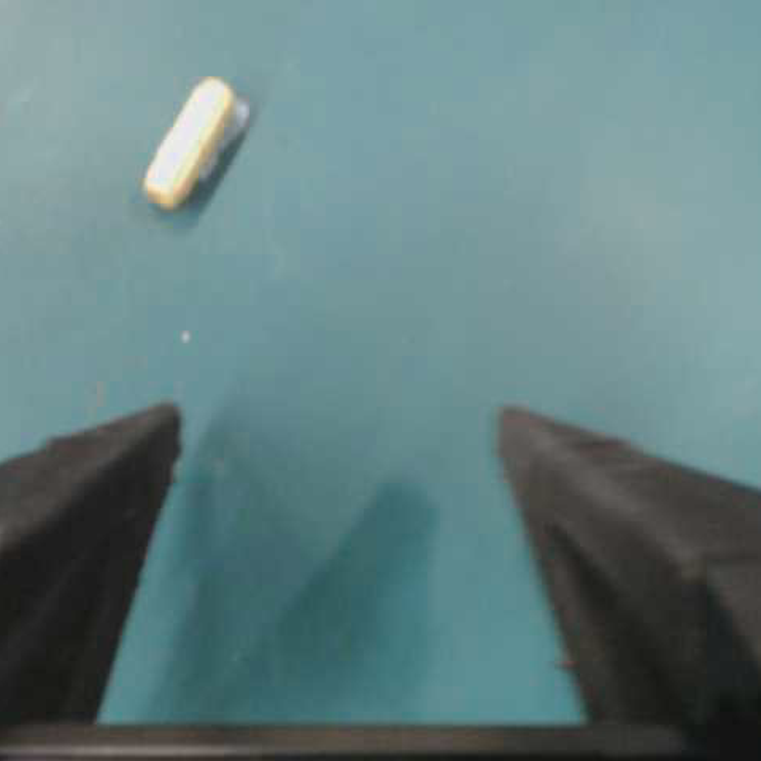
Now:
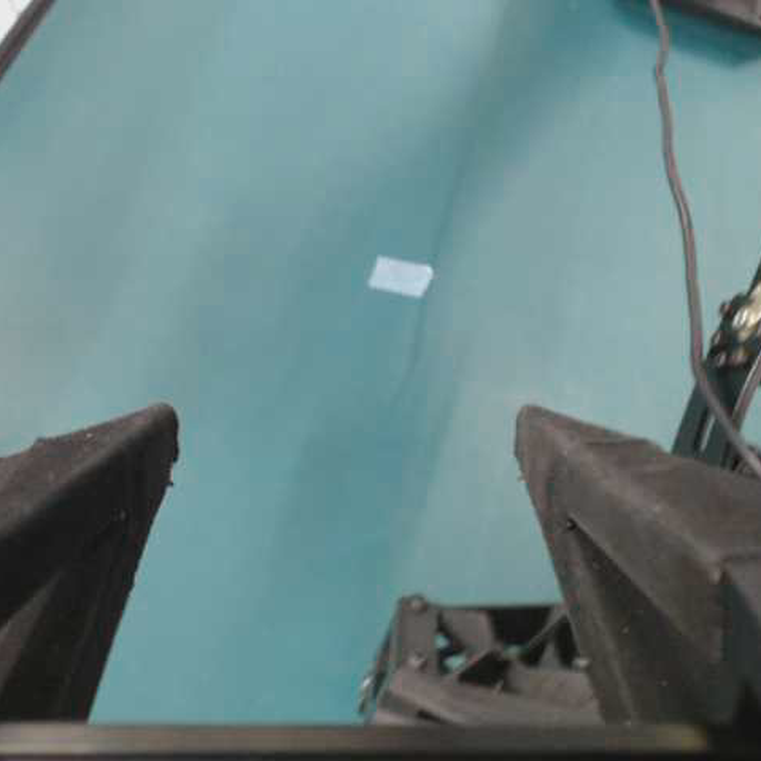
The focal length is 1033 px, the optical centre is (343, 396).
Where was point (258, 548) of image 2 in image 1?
[466, 379]
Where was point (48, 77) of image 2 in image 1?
out of view
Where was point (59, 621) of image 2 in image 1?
on the gripper
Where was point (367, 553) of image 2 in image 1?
[681, 418]
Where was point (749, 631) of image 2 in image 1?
on the gripper
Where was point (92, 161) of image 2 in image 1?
out of view
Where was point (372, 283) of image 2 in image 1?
out of view
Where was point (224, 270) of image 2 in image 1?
out of view
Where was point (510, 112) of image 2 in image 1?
out of view
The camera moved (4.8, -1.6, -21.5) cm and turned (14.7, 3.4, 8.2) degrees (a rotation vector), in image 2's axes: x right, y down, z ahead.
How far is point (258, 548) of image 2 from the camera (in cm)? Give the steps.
Match in image 1: (466, 379)
Lens distortion: small
With the camera's turn undone = (466, 379) rotated by (-14.7, -3.4, -8.2) degrees = (422, 634)
Shift in x = 422 - 258 = 164 px
Pixels from centre = 422 - 343 = 79 px
Depth = (focal length * move right - pixels from centre * move ahead) / shift = (1033 * 4.8 - 79 * (-21.5)) / 164 = (4958.4 - (-1698.5)) / 164 = 6656.9 / 164 = 40.6 cm
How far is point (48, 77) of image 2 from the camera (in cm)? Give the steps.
Match in image 1: out of view, so can't triangulate
Depth ≈ 50.3 cm
